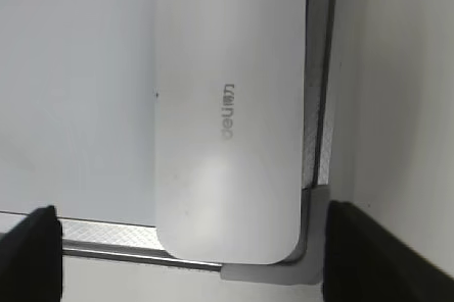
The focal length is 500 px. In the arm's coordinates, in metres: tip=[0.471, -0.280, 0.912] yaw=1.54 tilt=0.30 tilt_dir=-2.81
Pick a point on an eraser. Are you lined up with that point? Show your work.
Eraser: at (224, 102)
Going straight down, the gripper lands at: (210, 155)
Gap right in the image ≈ 0.006 m
Gap up in the image ≈ 0.024 m
Image right, in the arm's axes = (cos(yaw), sin(yaw)) = (cos(1.54), sin(1.54)) = (0.031, 1.000)
Image up, in the arm's axes = (-sin(yaw), cos(yaw)) = (-1.000, 0.031)
Move = gap right × image right + gap up × image up = 0.006 × (0.031, 1.000) + 0.024 × (-1.000, 0.031) = (-0.024, 0.007) m
Goal = tip + move = (0.471, -0.280) + (-0.024, 0.007) = (0.447, -0.273) m
Distance to move = √((-0.024)² + 0.007²) = 0.025 m
Lined up (within 0.02 m)? 0.025 ≥ 0.02, so no
